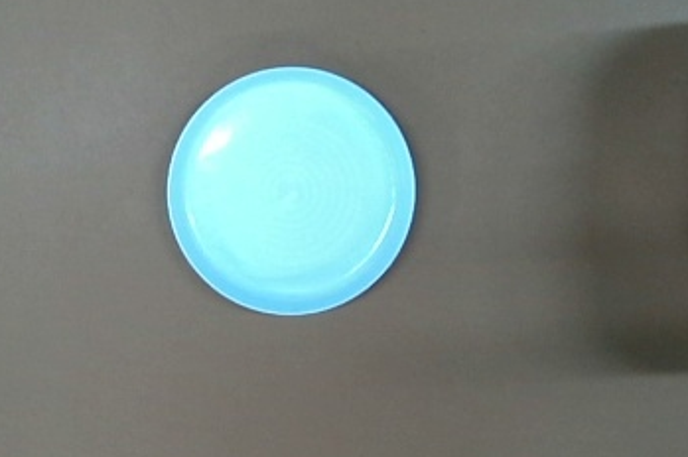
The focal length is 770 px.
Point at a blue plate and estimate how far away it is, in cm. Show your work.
Position in the image: (290, 194)
Opposite edges: (204, 278), (378, 104)
Size in pixels = √((378 − 204)² + (278 − 104)²) = 246 px
Real size ≈ 18.6 cm
Distance from the camera = focal length × real size ÷ size in pixels = 770 × 18.6 ÷ 246 = 58.2 cm
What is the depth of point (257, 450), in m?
0.622
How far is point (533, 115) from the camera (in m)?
0.566
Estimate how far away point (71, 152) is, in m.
0.606
